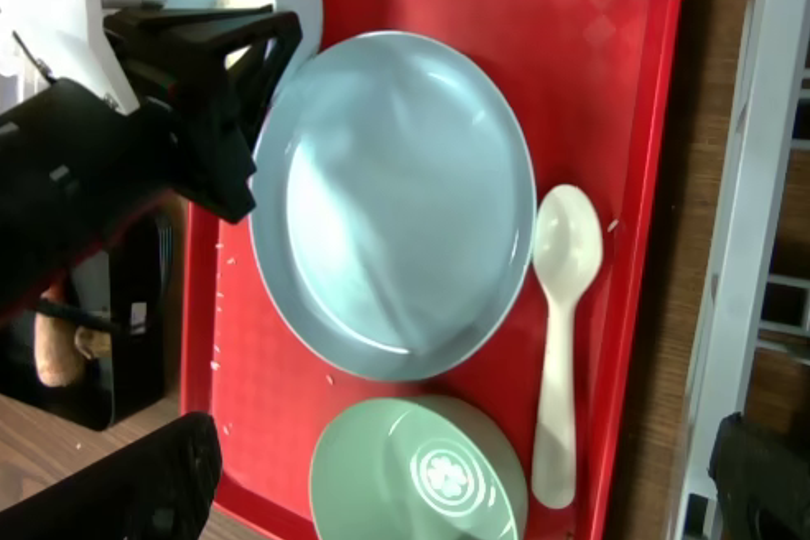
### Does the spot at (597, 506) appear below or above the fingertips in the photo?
below

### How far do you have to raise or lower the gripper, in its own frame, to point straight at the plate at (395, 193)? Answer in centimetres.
2.7 cm down

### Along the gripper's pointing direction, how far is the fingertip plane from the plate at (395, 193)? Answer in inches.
roughly 8.3 in

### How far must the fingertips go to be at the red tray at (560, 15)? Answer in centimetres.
roughly 21.8 cm

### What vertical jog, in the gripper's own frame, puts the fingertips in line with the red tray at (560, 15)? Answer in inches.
2.6 in up

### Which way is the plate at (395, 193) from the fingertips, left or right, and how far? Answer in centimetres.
4.0 cm left

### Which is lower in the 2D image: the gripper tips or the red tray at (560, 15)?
the gripper tips

